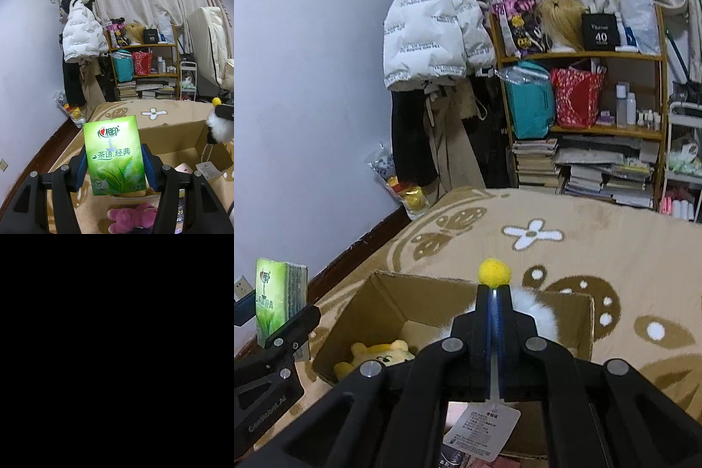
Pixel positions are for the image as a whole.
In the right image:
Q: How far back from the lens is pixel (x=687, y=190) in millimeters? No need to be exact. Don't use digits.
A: nine hundred twenty-seven millimetres
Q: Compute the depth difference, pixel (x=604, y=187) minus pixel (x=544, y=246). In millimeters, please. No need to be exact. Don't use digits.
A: six hundred twenty-two millimetres
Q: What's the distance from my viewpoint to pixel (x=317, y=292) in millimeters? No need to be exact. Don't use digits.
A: one thousand one hundred eight millimetres
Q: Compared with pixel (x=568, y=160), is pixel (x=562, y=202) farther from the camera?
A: no
